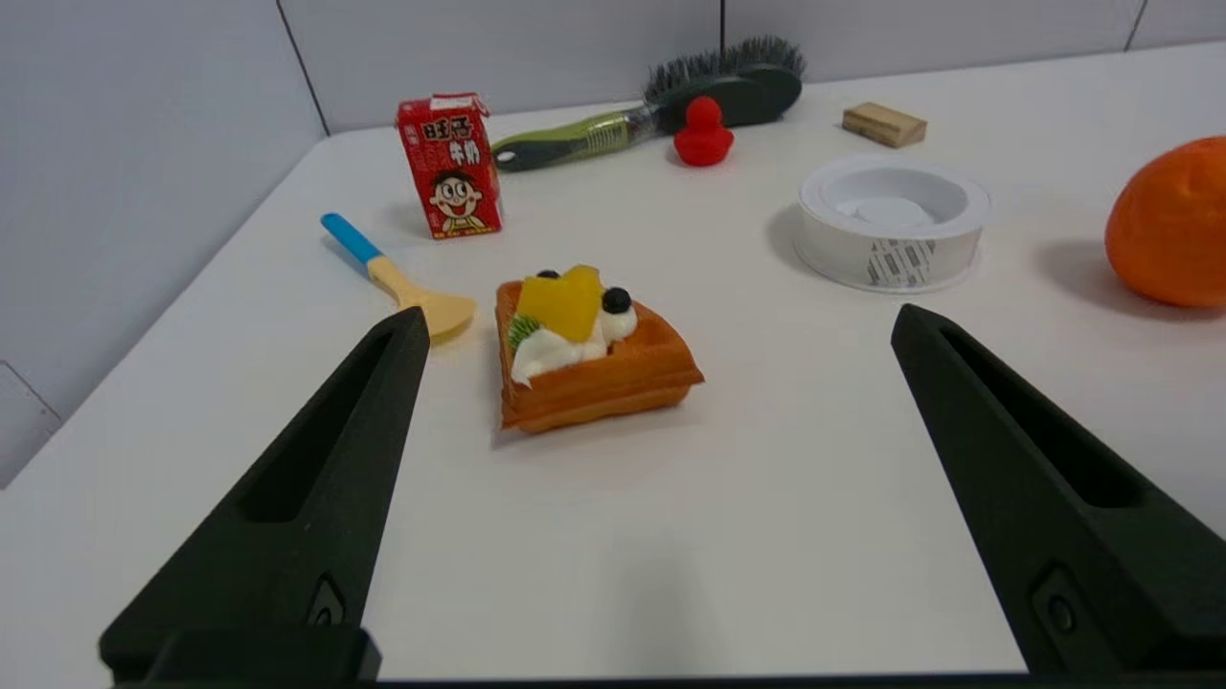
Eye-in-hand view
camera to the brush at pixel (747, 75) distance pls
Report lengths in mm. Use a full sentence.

From where the picture was taken, the brush at pixel (747, 75) is about 512 mm away.

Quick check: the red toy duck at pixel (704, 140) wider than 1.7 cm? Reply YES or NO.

YES.

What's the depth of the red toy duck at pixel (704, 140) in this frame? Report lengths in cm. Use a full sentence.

The depth of the red toy duck at pixel (704, 140) is 46.9 cm.

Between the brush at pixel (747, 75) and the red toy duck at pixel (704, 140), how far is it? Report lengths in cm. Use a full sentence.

Going straight from the red toy duck at pixel (704, 140) to the brush at pixel (747, 75) covers 9.2 cm.

